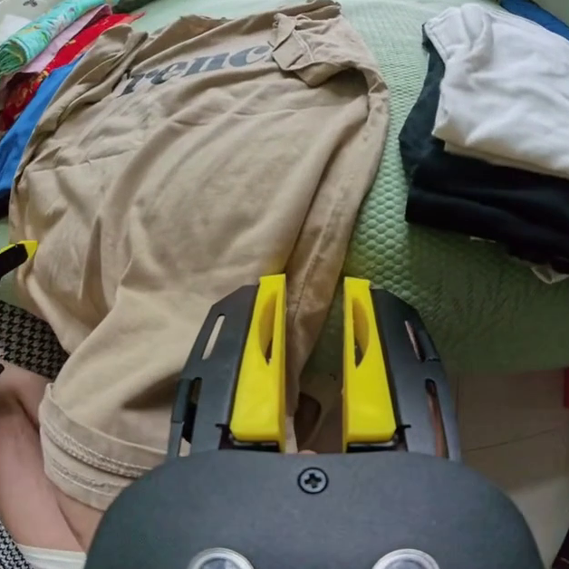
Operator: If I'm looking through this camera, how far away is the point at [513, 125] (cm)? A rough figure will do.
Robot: roughly 10 cm
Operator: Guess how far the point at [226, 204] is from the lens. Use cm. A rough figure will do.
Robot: roughly 19 cm
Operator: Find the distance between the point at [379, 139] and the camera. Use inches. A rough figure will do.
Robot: roughly 7 in
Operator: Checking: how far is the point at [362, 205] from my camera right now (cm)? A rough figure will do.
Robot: roughly 17 cm
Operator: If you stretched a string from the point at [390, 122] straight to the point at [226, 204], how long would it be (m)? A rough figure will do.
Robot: roughly 0.16 m
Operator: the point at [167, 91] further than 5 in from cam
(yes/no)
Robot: yes
